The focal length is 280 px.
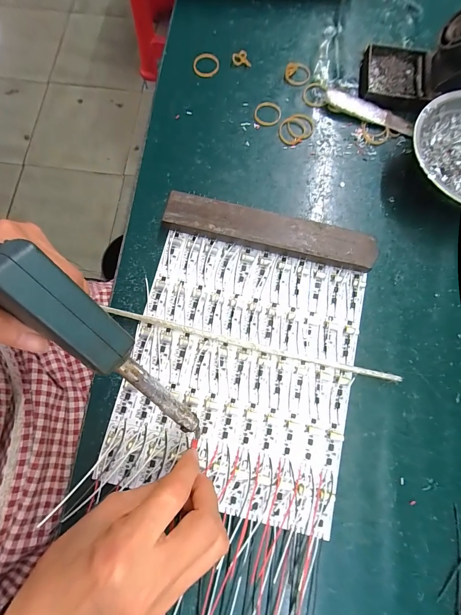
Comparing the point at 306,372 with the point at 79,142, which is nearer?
the point at 306,372

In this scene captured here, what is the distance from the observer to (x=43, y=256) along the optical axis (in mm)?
143

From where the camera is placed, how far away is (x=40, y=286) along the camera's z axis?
14.1 centimetres

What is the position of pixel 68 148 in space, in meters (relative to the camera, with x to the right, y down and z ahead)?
(-0.657, -0.647, 1.154)

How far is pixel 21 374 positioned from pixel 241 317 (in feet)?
0.790

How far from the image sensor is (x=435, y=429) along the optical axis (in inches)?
9.78

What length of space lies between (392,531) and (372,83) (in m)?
0.425

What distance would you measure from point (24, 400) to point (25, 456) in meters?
0.053

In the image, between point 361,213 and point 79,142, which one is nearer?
point 361,213

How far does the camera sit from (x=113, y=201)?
3.526 feet

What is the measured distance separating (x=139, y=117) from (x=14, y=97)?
0.617 m

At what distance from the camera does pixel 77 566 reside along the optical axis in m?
0.155

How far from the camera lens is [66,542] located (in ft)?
0.575

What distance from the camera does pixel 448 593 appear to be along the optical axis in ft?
0.733

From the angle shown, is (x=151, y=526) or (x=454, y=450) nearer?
(x=151, y=526)

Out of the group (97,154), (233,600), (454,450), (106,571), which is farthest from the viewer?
(97,154)

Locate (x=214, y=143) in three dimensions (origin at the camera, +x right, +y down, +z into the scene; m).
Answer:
(-0.017, -0.173, 0.300)

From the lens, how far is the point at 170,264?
0.896ft

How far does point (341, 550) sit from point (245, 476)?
96 mm

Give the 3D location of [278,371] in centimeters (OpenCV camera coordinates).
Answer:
(4.3, 5.7, 25.3)

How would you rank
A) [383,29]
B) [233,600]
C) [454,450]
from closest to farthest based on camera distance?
[233,600] → [454,450] → [383,29]

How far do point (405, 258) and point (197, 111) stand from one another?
10.54 inches

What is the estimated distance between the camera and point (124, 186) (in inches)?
42.57
